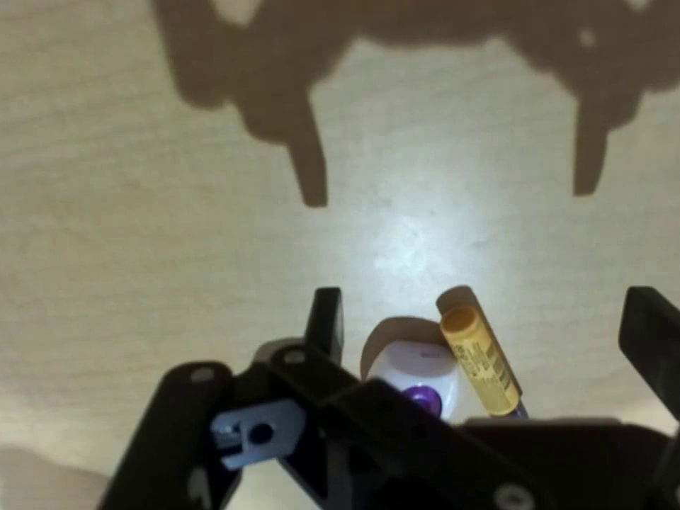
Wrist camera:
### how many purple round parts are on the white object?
just one

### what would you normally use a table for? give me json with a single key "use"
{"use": "putting things on"}

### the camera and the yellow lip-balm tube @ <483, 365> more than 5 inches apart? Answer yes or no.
yes

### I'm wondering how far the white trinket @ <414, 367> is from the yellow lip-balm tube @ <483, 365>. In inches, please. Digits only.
1.1

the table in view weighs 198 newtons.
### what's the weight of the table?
198 newtons

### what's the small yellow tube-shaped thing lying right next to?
the white thing with a purple part

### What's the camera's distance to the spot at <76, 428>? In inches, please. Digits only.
9.7

